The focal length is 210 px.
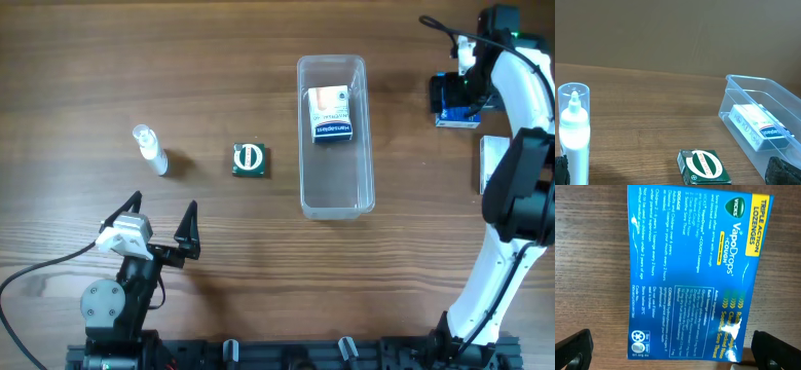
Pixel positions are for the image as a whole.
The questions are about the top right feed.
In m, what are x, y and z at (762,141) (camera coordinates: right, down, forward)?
(0.141, 0.082, 0.347)

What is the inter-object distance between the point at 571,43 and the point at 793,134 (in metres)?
0.573

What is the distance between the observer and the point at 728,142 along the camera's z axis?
0.412 m

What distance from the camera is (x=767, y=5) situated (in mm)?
616

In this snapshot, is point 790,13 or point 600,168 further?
point 790,13

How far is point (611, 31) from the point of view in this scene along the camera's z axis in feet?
1.782

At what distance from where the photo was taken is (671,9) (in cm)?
55.2

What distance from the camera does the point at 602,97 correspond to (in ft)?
1.484

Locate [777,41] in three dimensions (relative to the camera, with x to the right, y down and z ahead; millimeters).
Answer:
(331, -169, 694)

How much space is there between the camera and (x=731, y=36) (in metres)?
0.641

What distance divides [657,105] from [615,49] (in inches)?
8.72

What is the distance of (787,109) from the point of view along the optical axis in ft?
1.464

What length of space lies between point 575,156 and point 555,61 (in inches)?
17.27

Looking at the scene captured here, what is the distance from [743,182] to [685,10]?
44.2 cm

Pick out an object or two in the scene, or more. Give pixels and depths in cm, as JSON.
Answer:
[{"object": "box", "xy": [758, 127], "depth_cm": 36.0}]

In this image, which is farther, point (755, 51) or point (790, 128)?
point (755, 51)

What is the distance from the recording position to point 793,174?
7.8cm

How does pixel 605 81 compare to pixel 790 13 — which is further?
pixel 790 13
